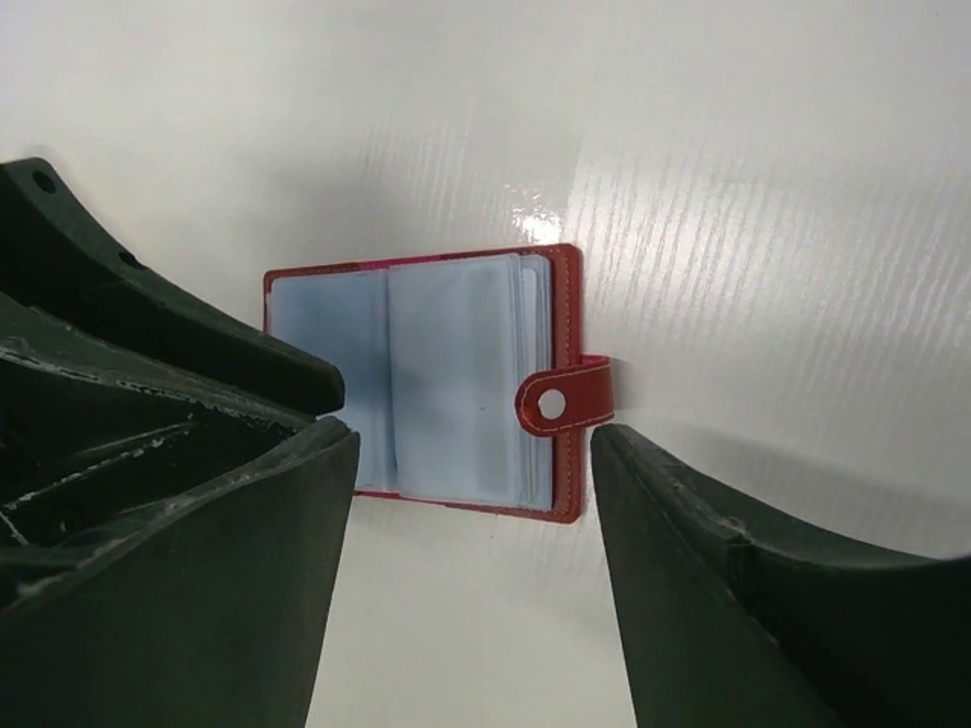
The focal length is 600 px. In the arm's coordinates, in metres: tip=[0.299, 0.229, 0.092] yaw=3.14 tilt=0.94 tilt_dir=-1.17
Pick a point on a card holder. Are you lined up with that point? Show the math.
Card holder: at (578, 378)
Going straight down, the gripper lands at: (539, 414)
Error right in the picture: about 0.009 m
Error up in the picture: about 0.011 m
Picture right, in the arm's axes = (cos(yaw), sin(yaw)) = (cos(3.14), sin(3.14)) = (-1.000, 0.002)
Picture up, in the arm's axes = (-sin(yaw), cos(yaw)) = (-0.002, -1.000)
Move = error right * picture right + error up * picture up = 0.009 * (-1.000, 0.002) + 0.011 * (-0.002, -1.000) = (-0.009, -0.011) m
Goal = tip + move = (0.299, 0.229) + (-0.009, -0.011) = (0.290, 0.218) m
Distance to move = sqrt((-0.009)^2 + (-0.011)^2) = 0.014 m
Lined up (within 0.02 m)? 0.014 < 0.02, so yes
